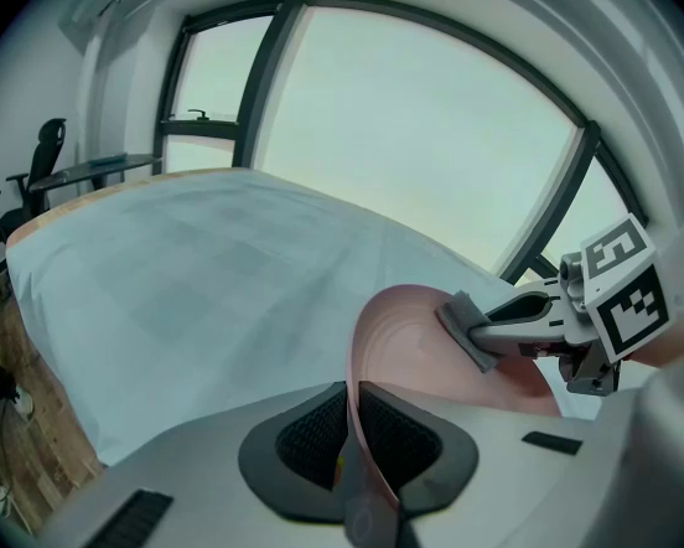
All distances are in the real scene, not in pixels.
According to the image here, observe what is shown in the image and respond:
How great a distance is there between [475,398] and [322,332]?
157 millimetres

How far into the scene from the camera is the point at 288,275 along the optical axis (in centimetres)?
19.9

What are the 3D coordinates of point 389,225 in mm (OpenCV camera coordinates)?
(152, -159, 584)

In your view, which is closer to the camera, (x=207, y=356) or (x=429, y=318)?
(x=207, y=356)

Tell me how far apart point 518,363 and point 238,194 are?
22.14 inches

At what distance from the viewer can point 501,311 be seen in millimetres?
167

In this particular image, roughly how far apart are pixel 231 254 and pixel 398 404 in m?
0.21

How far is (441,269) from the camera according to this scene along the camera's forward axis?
40.3 centimetres

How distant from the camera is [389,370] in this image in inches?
5.22

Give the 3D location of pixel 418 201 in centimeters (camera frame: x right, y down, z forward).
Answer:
(37.8, -37.1, 87.6)

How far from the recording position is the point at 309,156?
0.92 m

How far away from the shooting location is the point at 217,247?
7.80 inches

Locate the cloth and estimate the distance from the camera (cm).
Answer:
(465, 334), 18.5 cm

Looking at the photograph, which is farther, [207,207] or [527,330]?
[207,207]

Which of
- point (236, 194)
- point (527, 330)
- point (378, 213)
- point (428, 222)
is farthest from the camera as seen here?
point (428, 222)

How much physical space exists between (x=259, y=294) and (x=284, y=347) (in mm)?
59

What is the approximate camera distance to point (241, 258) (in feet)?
0.65

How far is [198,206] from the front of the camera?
27.3cm
